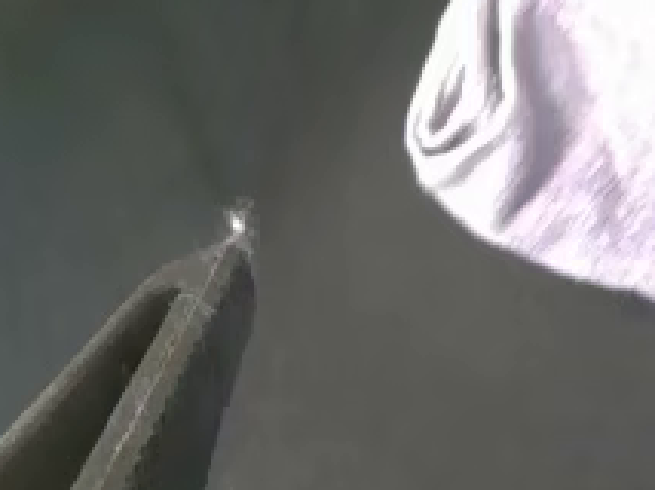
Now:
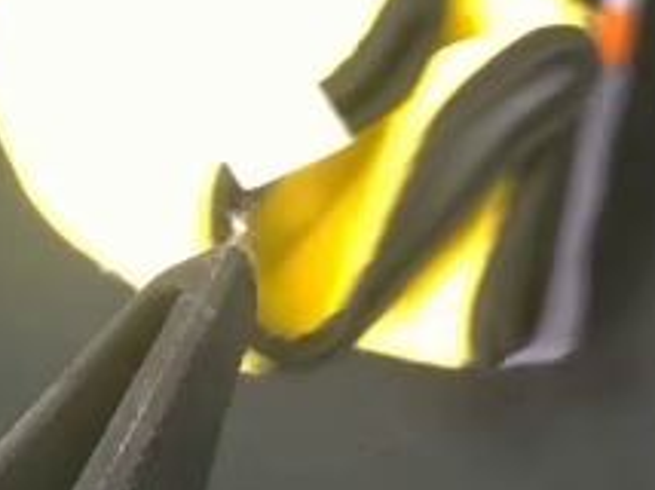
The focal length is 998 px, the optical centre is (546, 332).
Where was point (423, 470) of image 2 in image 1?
out of view
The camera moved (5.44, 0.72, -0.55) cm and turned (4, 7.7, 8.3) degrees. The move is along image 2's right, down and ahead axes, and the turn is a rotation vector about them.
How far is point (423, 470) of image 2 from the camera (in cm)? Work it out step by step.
Same point in image 1: out of view, so can't triangulate
Depth by eye ≈ 36.5 cm
